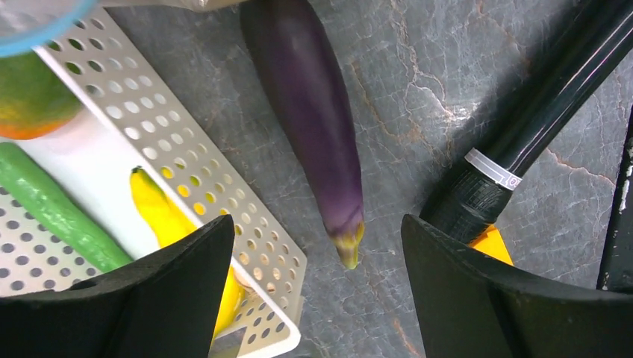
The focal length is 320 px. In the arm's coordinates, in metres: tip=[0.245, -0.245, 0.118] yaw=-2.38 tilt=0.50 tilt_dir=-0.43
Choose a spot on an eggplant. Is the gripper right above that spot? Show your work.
Eggplant: at (289, 46)
Spot straight below the gripper: (338, 167)
Error right in the picture ≈ -0.026 m
Error up in the picture ≈ 0.073 m
Picture right, in the arm's axes = (cos(yaw), sin(yaw)) = (cos(-2.38), sin(-2.38)) = (-0.724, -0.690)
Picture up, in the arm's axes = (-sin(yaw), cos(yaw)) = (0.690, -0.724)
Move = error right × picture right + error up × picture up = -0.026 × (-0.724, -0.690) + 0.073 × (0.690, -0.724) = (0.069, -0.035) m
New position = tip + move = (0.245, -0.245) + (0.069, -0.035) = (0.314, -0.280) m
Length of the move = √(0.069² + (-0.035)²) = 0.077 m
Lined up (within 0.02 m)? 0.077 ≥ 0.02, so no
